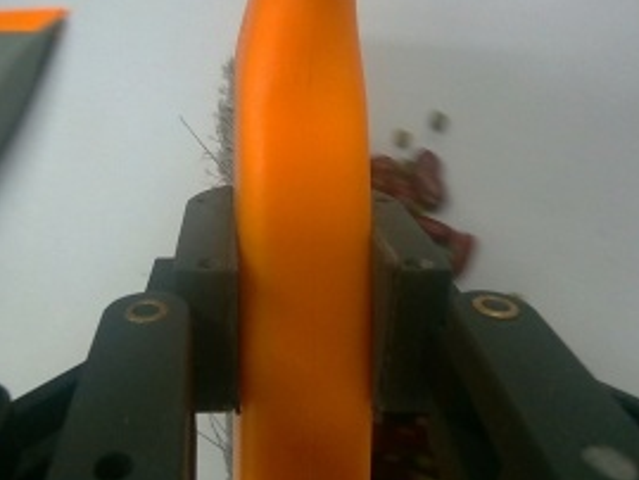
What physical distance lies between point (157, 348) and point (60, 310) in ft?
0.557

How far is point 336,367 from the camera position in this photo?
0.080 meters

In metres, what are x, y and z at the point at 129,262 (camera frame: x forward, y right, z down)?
(0.195, -0.075, 0.009)

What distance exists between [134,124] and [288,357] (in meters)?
0.163

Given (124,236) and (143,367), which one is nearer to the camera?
(143,367)

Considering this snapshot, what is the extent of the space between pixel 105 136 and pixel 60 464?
7.65 inches

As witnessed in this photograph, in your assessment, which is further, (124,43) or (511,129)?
(124,43)

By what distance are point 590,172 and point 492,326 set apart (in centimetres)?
8.3

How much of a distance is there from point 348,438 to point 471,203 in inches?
3.40

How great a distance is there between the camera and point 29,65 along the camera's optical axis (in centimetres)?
23.2

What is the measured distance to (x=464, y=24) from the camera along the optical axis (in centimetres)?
15.7

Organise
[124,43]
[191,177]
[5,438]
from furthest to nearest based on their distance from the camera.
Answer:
[124,43] → [191,177] → [5,438]

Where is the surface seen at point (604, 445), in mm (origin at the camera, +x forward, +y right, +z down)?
(53, 27, 20)

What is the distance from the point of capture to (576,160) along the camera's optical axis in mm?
139

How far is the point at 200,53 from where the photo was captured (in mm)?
200

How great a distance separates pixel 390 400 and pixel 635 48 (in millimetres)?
113

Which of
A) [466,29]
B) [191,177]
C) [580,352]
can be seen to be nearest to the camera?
[580,352]

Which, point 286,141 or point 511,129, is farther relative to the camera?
point 511,129

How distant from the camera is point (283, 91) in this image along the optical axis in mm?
71

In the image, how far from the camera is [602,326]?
130 millimetres

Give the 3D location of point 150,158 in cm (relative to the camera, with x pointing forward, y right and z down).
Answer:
(20.1, -6.8, -3.3)

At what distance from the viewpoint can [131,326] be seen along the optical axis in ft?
0.221

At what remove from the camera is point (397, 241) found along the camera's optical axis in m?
0.083
